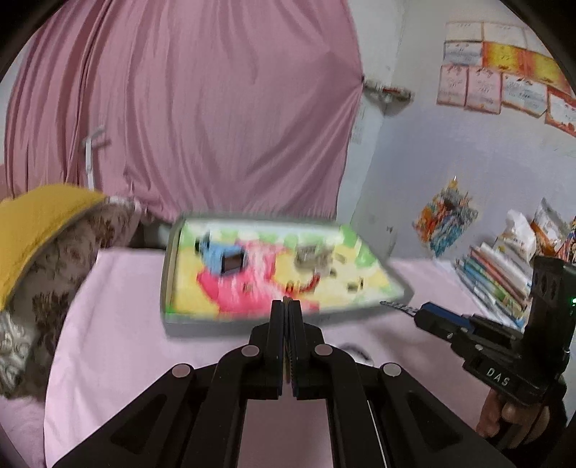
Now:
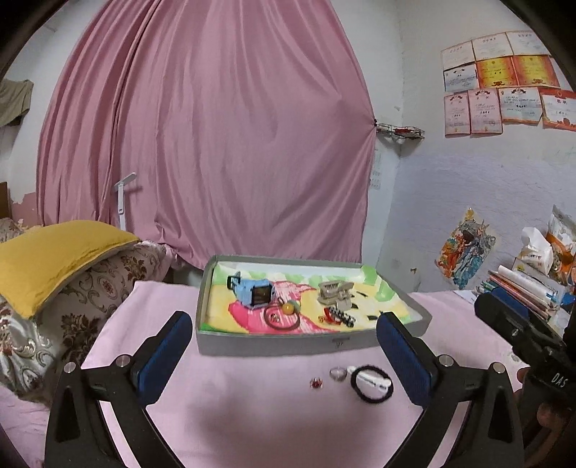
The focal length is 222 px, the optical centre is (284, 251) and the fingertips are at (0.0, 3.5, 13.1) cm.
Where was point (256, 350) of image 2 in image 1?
[227, 333]
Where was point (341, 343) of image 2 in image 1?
[320, 321]
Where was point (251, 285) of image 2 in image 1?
[221, 251]
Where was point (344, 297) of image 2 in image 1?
[323, 263]
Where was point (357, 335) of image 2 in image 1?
[338, 314]
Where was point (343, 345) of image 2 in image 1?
[323, 323]
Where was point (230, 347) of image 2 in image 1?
[200, 330]
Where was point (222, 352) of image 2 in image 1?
[191, 335]
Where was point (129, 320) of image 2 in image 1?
[94, 300]
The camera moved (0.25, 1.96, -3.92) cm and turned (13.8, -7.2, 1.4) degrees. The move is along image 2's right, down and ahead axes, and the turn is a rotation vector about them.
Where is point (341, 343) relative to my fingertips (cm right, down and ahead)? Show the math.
Same point in image 1: (320, 321)
Lens distortion: too large to triangulate
Depth ≈ 24.7 cm
Right of the camera ≈ 6.8 cm
Down from the camera ≈ 11.2 cm
From the fingertips = (right, down, depth) - fingertips = (6.8, 11.2, 24.7) - (0.0, 3.5, 13.1) = (6.8, 7.7, 11.6) cm
Between the fingers? no
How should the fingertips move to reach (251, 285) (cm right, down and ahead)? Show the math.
Same point in image 1: (221, 251)
Lens distortion: small
With the camera's turn undone = (221, 251) rotated by (-13.8, 7.2, -1.4) degrees = (250, 306)
Shift in y = 306 - 285 = 21 px
Pixels from centre = 306 - 251 = 55 px
Depth = (focal length * move down - pixels from centre * move ahead) / shift = (222 * 1.96 - 55 * (-3.92)) / 21 = (435.12 - (-215.6)) / 21 = 650.72 / 21 = 31.0 cm
Right of the camera ≈ -4.8 cm
Down from the camera ≈ 4.9 cm
From the fingertips = (right, down, depth) - fingertips = (-4.8, 4.9, 31.0) - (0.0, 3.5, 13.1) = (-4.8, 1.4, 17.9) cm
Between the fingers? no
